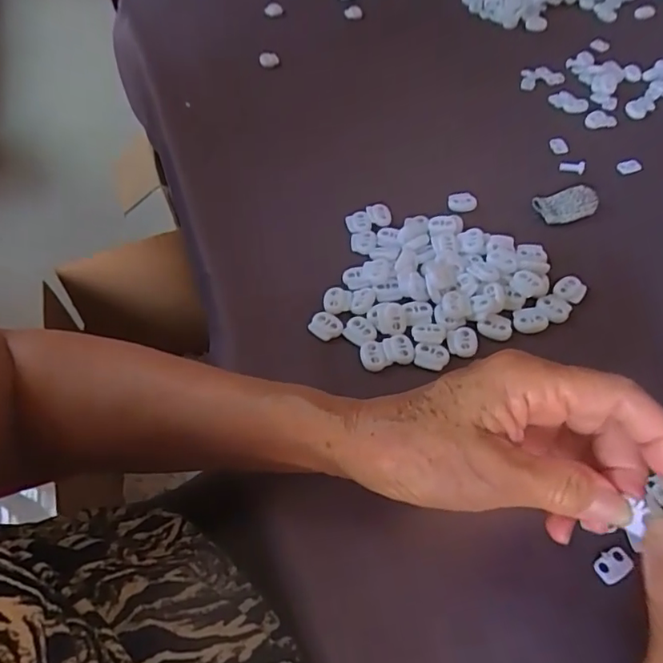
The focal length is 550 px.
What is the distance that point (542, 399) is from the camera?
0.729 feet

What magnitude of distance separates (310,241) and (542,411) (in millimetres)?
807

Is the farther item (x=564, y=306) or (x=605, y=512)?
(x=564, y=306)

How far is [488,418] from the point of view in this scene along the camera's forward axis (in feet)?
0.745

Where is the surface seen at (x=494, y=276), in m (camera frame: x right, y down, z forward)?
(0.114, -0.038, 0.385)

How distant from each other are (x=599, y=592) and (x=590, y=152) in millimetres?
367

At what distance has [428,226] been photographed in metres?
0.425

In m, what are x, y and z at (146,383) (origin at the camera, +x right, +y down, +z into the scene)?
(-0.098, 0.028, 0.294)

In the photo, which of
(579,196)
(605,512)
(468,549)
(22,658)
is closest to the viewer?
(22,658)

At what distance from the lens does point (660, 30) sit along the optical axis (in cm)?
61.7

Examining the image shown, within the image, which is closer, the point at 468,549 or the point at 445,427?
the point at 445,427

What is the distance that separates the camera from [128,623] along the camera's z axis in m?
0.255

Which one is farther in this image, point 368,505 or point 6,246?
point 6,246

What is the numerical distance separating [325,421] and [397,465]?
4.0 centimetres

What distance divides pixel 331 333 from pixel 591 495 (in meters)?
0.194

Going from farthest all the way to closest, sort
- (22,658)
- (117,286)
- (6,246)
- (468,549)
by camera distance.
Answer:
(6,246) > (117,286) > (468,549) > (22,658)

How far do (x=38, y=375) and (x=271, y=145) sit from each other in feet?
2.095

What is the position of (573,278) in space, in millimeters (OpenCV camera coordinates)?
(169, -37, 386)

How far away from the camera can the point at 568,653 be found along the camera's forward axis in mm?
249

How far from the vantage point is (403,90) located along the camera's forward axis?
831 mm

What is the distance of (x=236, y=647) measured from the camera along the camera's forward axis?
268mm

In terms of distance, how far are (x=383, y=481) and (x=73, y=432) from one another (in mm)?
168

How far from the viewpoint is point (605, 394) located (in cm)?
21.7
